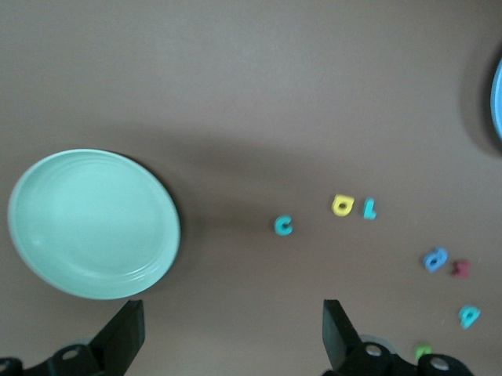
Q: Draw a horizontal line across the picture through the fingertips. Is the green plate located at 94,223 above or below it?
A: The green plate located at 94,223 appears above the fingertips in the picture.
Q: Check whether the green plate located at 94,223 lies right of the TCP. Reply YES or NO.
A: NO
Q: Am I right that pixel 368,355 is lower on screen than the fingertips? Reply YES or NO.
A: YES.
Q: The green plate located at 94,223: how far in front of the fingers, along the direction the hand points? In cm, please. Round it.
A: About 23 centimeters along the axis.
